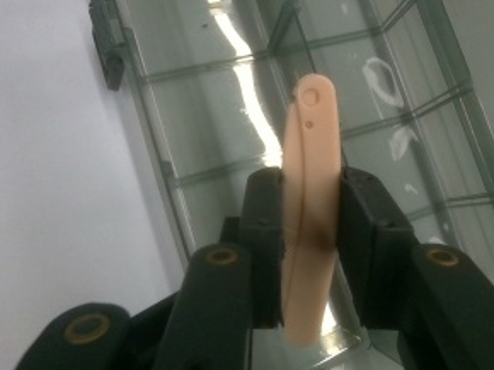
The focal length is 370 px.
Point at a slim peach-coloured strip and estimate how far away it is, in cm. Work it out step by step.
Position in the image: (310, 215)
Edge pixels: (311, 74), (311, 341)
Size in pixels = 341 − 74 = 267 px
True size ≈ 6.7 cm
Depth = focal length × true size ÷ size in pixels = 370 × 6.7 ÷ 267 = 9.3 cm
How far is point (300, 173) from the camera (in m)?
0.084
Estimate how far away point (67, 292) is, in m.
0.147
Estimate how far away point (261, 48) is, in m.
0.178
